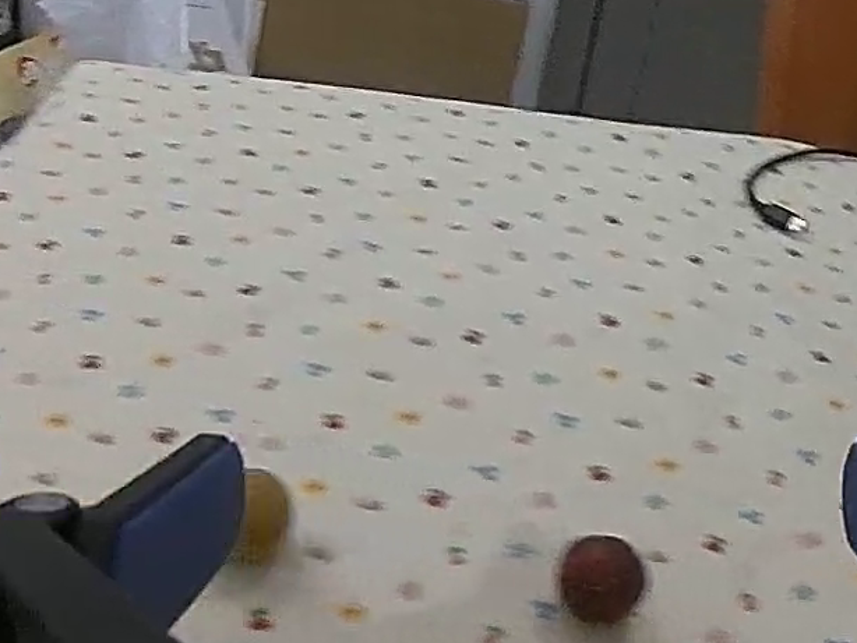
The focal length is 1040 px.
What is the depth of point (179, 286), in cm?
38.6
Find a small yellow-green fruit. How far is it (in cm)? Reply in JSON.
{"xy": [268, 488], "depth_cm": 27.8}
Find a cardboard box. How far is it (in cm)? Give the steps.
Position in the image: (362, 23)
Edge pixels: (263, 7), (519, 45)
Size in the image = √((519 − 263)² + (45 − 7)²) = 259 px
Physical size ≈ 44.3 cm
Depth = focal length × physical size ÷ size in the image = 1040 × 44.3 ÷ 259 = 177.9 cm
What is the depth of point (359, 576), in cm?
28.0
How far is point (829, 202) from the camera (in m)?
0.552
